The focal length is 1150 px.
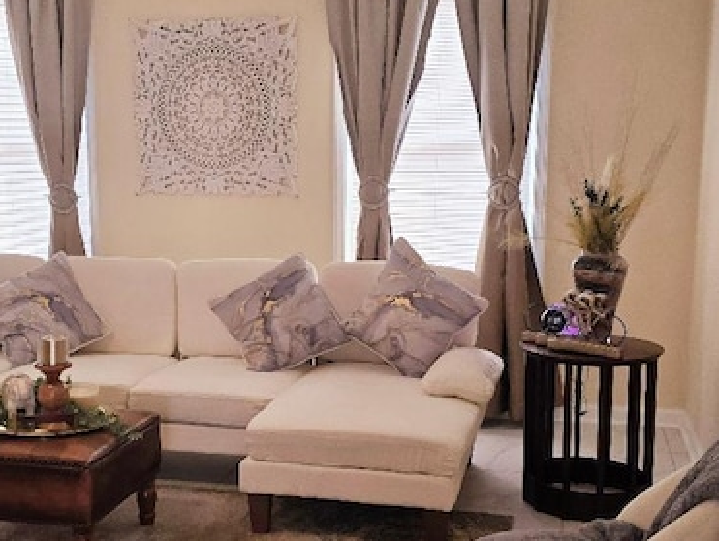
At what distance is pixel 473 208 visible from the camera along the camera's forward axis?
5.73 metres

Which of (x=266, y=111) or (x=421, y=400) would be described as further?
(x=266, y=111)

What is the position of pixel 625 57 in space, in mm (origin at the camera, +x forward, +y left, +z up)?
(5505, -1231, 989)

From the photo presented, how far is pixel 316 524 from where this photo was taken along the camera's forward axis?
409cm

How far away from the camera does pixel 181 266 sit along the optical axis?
5.15 metres

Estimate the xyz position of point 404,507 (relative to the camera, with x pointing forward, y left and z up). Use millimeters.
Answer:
(4074, -159, -842)

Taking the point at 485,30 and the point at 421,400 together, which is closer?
the point at 421,400

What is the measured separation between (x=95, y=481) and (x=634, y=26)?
337 centimetres

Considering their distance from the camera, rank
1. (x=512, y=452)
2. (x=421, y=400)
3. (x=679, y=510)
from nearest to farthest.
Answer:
1. (x=679, y=510)
2. (x=421, y=400)
3. (x=512, y=452)

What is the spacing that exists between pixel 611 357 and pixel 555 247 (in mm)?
1546

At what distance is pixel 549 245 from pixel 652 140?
0.67 m

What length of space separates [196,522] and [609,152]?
8.91ft

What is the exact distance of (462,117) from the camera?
5.71m

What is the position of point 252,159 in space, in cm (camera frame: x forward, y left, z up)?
(589, 55, 57)

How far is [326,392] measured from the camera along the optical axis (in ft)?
14.0

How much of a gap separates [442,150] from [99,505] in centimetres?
281

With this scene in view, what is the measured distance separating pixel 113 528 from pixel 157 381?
0.70 meters

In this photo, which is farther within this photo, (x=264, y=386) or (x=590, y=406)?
(x=590, y=406)

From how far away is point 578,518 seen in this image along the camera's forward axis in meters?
4.19

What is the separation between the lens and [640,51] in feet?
18.0

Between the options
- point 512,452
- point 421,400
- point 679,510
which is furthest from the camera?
point 512,452

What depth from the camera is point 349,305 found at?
4.93 m

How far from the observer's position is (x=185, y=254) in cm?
603
